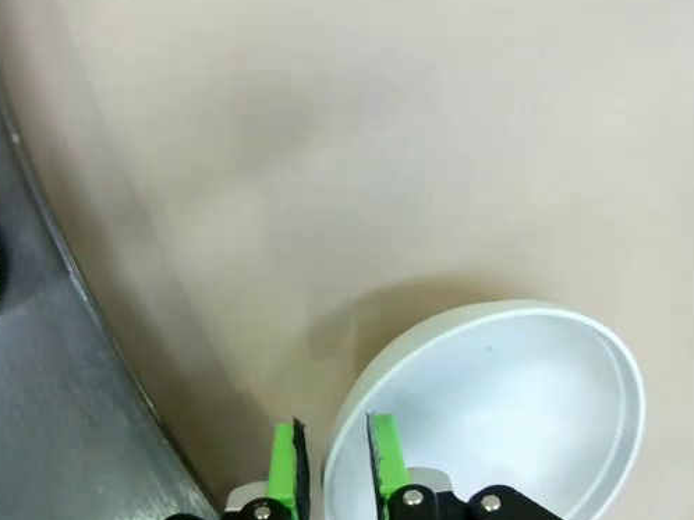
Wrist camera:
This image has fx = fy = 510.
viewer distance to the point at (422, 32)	16cm
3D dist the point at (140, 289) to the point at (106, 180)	4cm
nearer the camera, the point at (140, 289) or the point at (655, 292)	the point at (140, 289)
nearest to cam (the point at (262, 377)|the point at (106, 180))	the point at (106, 180)
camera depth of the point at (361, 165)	16cm
